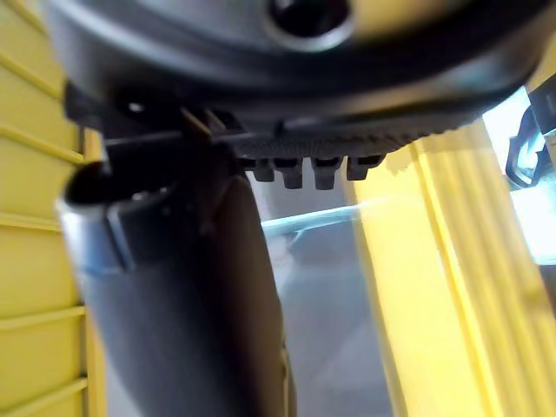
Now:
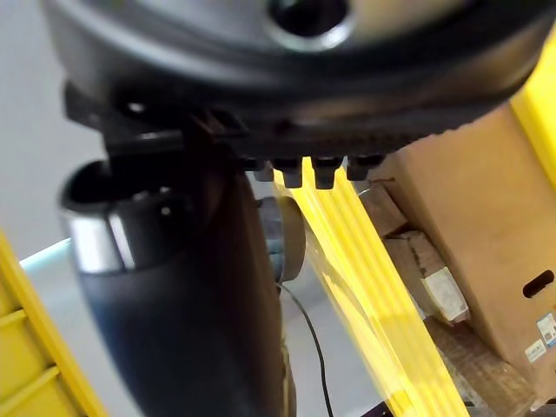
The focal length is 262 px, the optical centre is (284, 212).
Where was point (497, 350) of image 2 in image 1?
out of view
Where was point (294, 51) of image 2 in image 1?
moved
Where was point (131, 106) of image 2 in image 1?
on the gripper
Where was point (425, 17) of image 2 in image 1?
on the gripper
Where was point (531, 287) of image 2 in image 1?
out of view
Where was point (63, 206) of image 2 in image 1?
on the gripper
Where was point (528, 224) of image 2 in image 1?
out of view
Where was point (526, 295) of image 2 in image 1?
out of view
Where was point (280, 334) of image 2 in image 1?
on the gripper
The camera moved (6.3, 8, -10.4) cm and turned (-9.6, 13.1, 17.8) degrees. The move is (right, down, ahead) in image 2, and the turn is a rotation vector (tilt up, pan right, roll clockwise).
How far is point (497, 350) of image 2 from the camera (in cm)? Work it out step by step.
In image 1: out of view, so can't triangulate
Depth ≈ 54.0 cm
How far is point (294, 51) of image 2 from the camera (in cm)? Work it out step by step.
In image 1: it moved, so can't triangulate
Depth ≈ 4.8 cm
